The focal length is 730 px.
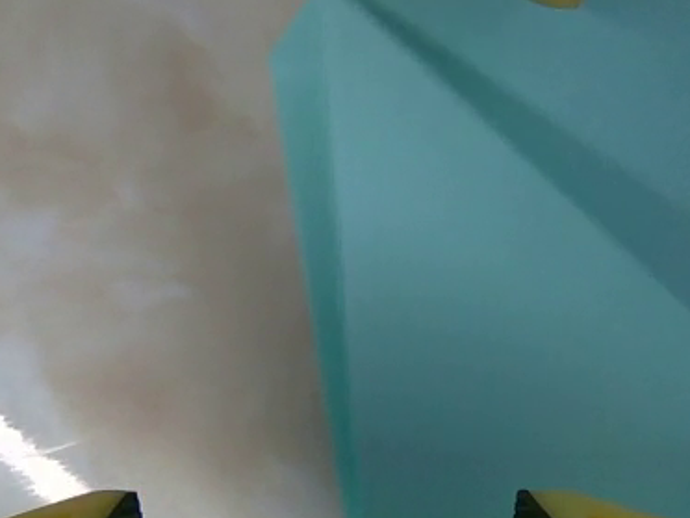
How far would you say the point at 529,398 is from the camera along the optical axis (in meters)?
0.142

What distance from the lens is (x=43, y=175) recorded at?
148 mm

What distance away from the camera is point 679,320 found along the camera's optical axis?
14.1cm

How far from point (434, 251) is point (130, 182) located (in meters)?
0.063

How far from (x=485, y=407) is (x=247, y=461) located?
0.048m

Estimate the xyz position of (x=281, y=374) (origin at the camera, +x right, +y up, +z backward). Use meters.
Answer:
(-0.013, -0.023, -0.144)

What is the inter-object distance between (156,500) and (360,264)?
0.062 m

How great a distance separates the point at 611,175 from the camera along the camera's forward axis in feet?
0.470

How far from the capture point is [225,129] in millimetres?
147

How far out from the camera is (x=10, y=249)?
0.485ft

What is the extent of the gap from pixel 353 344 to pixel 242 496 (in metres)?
0.037

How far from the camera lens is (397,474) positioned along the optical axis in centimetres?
14.2

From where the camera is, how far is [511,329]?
0.468 ft

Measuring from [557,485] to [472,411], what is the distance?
0.021 m

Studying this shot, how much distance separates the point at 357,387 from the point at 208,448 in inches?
1.25

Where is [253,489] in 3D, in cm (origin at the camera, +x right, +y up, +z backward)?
(-1.8, -4.5, -14.3)

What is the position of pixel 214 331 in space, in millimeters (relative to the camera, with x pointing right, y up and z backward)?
(-26, -14, -145)

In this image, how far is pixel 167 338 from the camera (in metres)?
0.145
